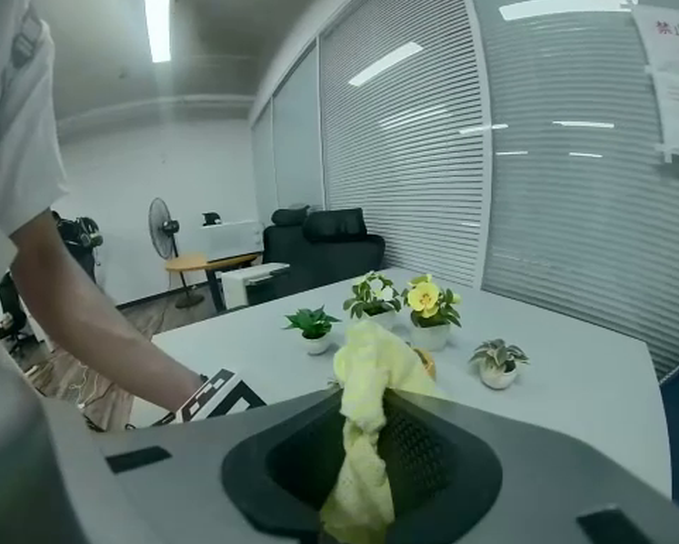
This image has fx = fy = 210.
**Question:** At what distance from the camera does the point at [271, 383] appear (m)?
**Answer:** 0.355 m

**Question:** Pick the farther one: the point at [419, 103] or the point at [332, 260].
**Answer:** the point at [332, 260]

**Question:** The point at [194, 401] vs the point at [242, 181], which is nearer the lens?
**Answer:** the point at [194, 401]

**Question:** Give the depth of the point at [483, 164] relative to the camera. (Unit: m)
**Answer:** 0.584 m

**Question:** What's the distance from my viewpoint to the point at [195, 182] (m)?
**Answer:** 2.661 m

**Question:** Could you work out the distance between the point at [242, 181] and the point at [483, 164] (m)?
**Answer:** 3.252 m

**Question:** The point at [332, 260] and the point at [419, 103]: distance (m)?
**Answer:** 0.819 m

